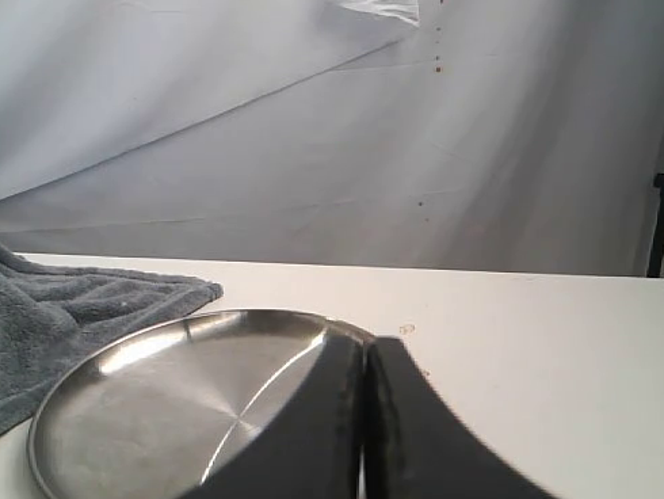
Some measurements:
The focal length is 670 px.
**Along the viewing direction, how far away is the plate @ [155, 410]? Give it in centimeters. Number only.**
48.1

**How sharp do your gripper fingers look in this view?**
Blurry and out of focus

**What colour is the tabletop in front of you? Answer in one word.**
White

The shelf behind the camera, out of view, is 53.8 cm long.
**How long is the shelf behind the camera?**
The shelf is 53.8 cm long.

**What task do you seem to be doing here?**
Possibly handling a plate or towel

